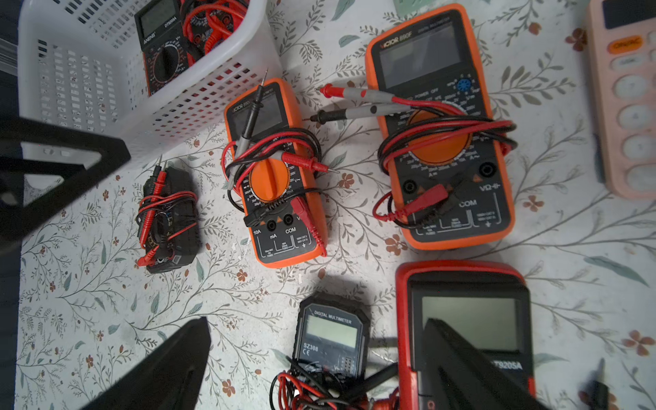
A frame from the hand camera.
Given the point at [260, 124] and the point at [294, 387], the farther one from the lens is the point at [260, 124].
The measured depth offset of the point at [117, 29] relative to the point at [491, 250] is 16.3 cm.
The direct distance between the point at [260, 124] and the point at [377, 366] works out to 25.3 cm.
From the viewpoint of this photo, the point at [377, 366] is 21.9 cm away.
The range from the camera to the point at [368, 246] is 23.4 cm.
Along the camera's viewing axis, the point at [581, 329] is 17.2 cm out.
